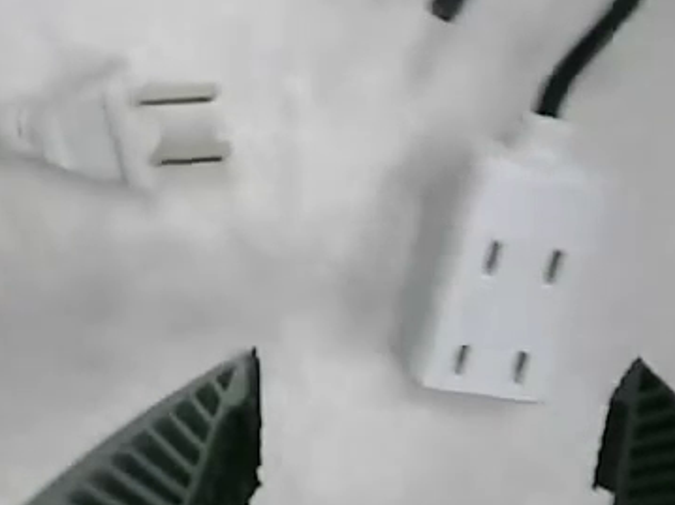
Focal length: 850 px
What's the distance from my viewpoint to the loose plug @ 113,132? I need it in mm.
I'd estimate 154 millimeters.
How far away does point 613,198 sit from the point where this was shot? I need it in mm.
166 millimeters, roughly.
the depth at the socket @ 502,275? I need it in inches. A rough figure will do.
Close to 7 inches.
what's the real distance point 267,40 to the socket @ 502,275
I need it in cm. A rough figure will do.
About 7 centimeters, straight-line.
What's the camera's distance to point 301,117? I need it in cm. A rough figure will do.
Roughly 16 centimeters.
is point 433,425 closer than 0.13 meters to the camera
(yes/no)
No.
